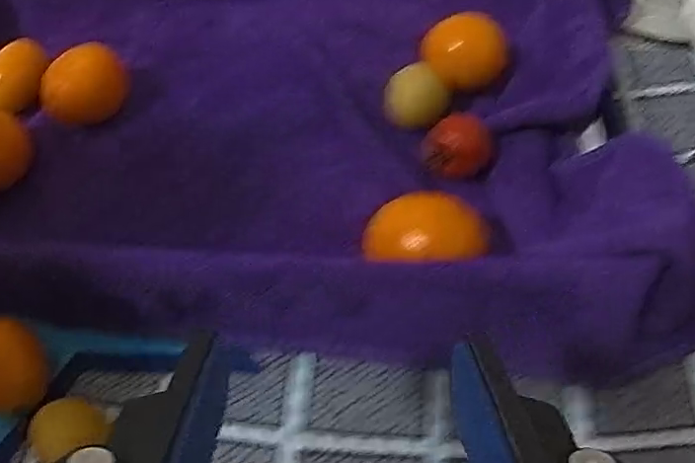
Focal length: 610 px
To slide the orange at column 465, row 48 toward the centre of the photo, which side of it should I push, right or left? right
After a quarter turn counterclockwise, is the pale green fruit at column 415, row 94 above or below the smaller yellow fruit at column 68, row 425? above
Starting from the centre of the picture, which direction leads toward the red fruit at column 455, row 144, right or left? right
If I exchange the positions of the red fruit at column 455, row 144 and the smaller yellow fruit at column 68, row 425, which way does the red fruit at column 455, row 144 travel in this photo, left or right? left
